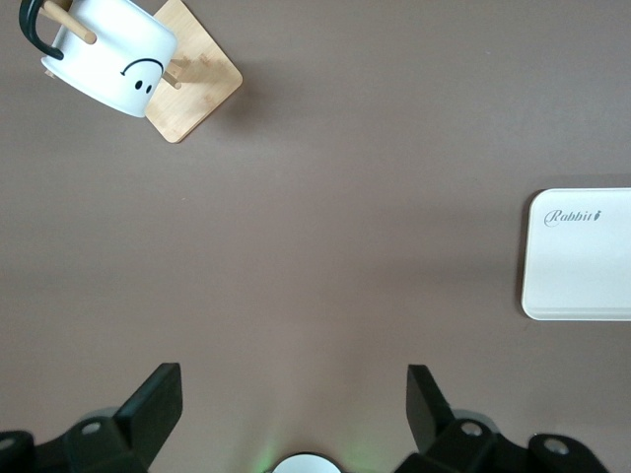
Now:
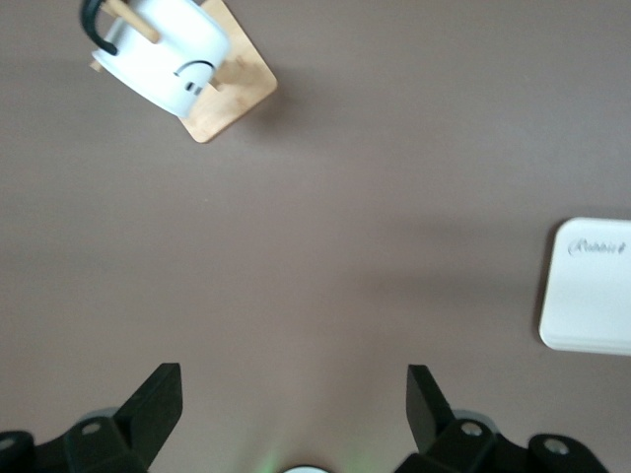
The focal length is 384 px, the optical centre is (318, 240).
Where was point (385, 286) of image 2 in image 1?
[365, 270]
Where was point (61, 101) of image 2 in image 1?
[35, 113]
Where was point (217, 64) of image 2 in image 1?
[165, 61]
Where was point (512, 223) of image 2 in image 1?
[486, 198]
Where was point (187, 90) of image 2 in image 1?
[137, 88]
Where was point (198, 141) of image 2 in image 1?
[170, 141]
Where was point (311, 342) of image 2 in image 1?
[297, 331]
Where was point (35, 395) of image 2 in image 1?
[36, 402]
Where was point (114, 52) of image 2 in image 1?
[61, 57]
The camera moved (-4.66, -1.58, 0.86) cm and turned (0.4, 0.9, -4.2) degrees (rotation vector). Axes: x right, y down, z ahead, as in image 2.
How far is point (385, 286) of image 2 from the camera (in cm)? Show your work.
In image 1: (365, 270)
Lens distortion: small
Corrected for the turn = (365, 270) rotated by (-0.4, -0.9, 4.2) degrees = (357, 276)
Parallax in x = 357 - 385 = -28 px
Pixels from centre = 357 - 318 = 39 px
Depth = (focal length · move right - pixels from centre · move ahead) / parallax = (384 · (-4.66) - 39 · 0.86) / (-28) = (-1789.44 - 33.54) / (-28) = -1822.98 / (-28) = 65.1 cm
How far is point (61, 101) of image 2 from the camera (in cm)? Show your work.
In image 1: (35, 113)
Lens distortion: small
Corrected for the turn = (35, 113) rotated by (-0.4, -0.9, 4.2) degrees = (36, 94)
Parallax in x = 36 - 61 = -25 px
Pixels from centre = 36 - 318 = -282 px
Depth = (focal length · move right - pixels from centre · move ahead) / parallax = (384 · (-4.66) - (-282) · 0.86) / (-25) = (-1789.44 - (-242.52)) / (-25) = -1546.92 / (-25) = 61.9 cm
